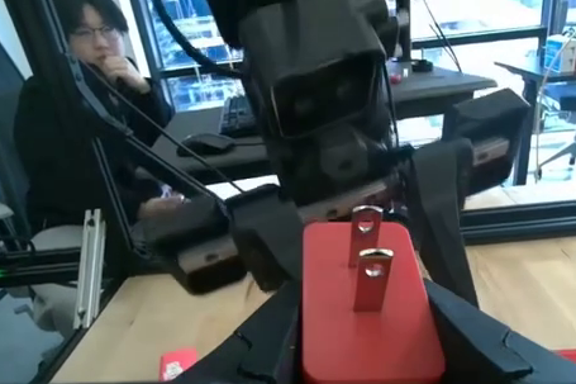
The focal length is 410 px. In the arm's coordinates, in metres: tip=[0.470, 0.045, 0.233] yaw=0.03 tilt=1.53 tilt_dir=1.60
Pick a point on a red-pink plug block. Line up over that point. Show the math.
Red-pink plug block: at (365, 325)
Going straight down, the gripper lands at: (364, 293)
Gap right in the picture: about -0.002 m
Gap up in the picture: about -0.025 m
Picture right, in the arm's axes = (cos(yaw), sin(yaw)) = (cos(0.03), sin(0.03)) = (1.000, 0.030)
Picture up, in the arm's axes = (-sin(yaw), cos(yaw)) = (-0.030, 1.000)
Move = gap right * picture right + gap up * picture up = -0.002 * (1.000, 0.030) + (-0.025) * (-0.030, 1.000) = (-0.001, -0.025) m
Target = tip + move = (0.470, 0.045) + (-0.001, -0.025) = (0.469, 0.020) m
Length of the move = sqrt((-0.001)^2 + (-0.025)^2) = 0.025 m
Lined up already (within 0.02 m)? 0.025 >= 0.02, so no
